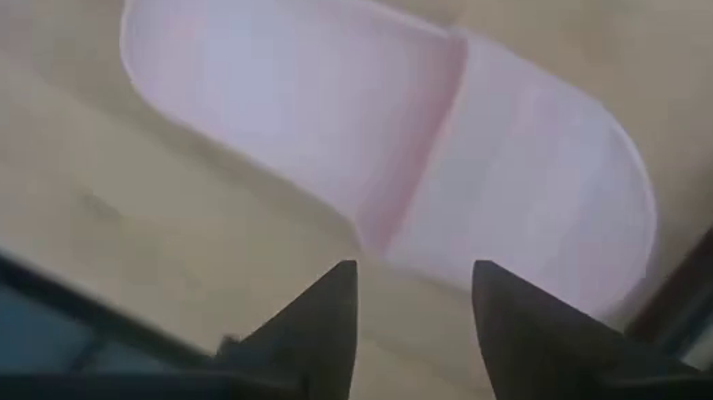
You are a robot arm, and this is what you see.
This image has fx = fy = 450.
Quick check: how far is the surface at (x=565, y=29) from the surface at (x=100, y=59)?
[A] 459 mm
[B] 109 mm
[C] 944 mm
[D] 223 mm
D
The surface at (x=368, y=395) closer than the surface at (x=100, y=59)?
[A] Yes
[B] No
B
Would you say the surface at (x=313, y=233) sits under 200 mm away from the camera?
[A] No
[B] Yes
A
